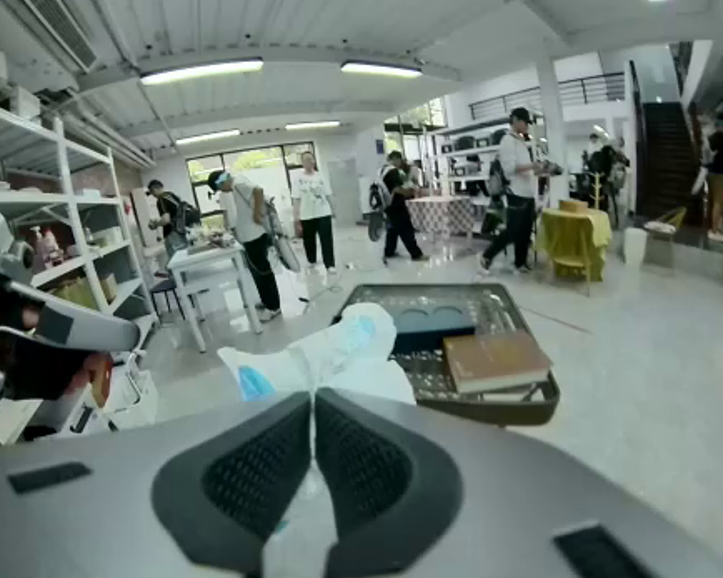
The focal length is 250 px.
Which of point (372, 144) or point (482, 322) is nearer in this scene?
point (482, 322)

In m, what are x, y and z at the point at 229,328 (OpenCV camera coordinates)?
(-1.226, 0.399, 2.153)

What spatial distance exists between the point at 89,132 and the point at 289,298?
10.774 feet

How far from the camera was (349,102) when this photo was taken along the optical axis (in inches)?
174.02

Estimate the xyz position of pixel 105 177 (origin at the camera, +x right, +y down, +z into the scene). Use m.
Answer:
(-3.898, -1.703, 2.443)

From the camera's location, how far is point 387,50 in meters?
2.591

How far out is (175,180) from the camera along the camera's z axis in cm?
402.5

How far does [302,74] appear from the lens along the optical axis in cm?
284.8

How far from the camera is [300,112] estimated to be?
4027mm

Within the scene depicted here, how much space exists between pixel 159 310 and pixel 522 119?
4.520 m

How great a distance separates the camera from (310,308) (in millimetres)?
2414

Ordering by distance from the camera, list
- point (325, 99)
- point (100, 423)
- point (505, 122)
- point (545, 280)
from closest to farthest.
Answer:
1. point (100, 423)
2. point (545, 280)
3. point (505, 122)
4. point (325, 99)

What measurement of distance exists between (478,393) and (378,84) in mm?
4970

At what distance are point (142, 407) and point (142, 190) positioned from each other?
179.25 inches

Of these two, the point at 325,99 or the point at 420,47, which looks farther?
the point at 325,99

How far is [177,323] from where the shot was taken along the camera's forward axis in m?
2.277

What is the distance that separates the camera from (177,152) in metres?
3.744
